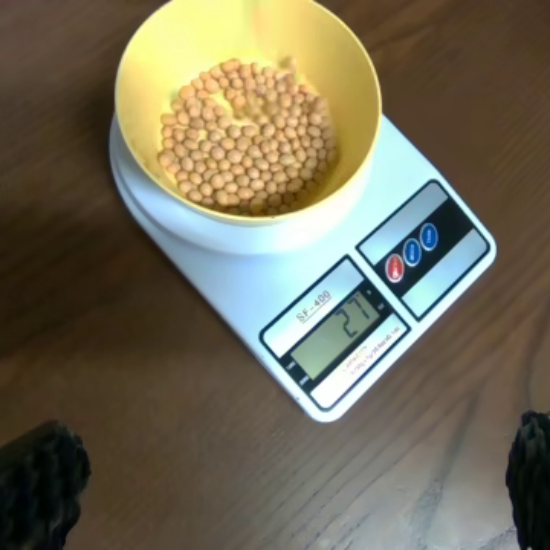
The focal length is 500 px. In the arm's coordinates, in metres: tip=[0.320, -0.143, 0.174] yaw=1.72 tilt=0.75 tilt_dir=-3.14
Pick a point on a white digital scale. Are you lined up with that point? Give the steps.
White digital scale: at (228, 275)
Going straight down, the gripper lands at: (253, 431)
Offset right in the image ~ -0.016 m
Offset up in the image ~ 0.079 m
Image right, in the arm's axes = (cos(yaw), sin(yaw)) = (cos(1.72), sin(1.72)) = (-0.149, 0.989)
Image up, in the arm's axes = (-sin(yaw), cos(yaw)) = (-0.989, -0.149)
Move = offset right * image right + offset up * image up = -0.016 * (-0.149, 0.989) + 0.079 * (-0.989, -0.149) = (-0.076, -0.028) m
Goal = tip + move = (0.320, -0.143) + (-0.076, -0.028) = (0.244, -0.171) m
Distance to move = sqrt((-0.076)**2 + (-0.028)**2) = 0.081 m
Lined up (within 0.02 m)? 0.081 >= 0.02, so no
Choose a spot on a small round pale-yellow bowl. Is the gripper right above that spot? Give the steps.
Small round pale-yellow bowl: at (335, 69)
Going straight down, the gripper lands at: (253, 431)
Offset right in the image ~ 0.033 m
Offset up in the image ~ 0.177 m
Image right, in the arm's axes = (cos(yaw), sin(yaw)) = (cos(1.72), sin(1.72)) = (-0.149, 0.989)
Image up, in the arm's axes = (-sin(yaw), cos(yaw)) = (-0.989, -0.149)
Move = offset right * image right + offset up * image up = 0.033 * (-0.149, 0.989) + 0.177 * (-0.989, -0.149) = (-0.180, 0.006) m
Goal = tip + move = (0.320, -0.143) + (-0.180, 0.006) = (0.140, -0.137) m
Distance to move = sqrt((-0.180)**2 + 0.006**2) = 0.180 m
Lined up (within 0.02 m)? 0.180 >= 0.02, so no
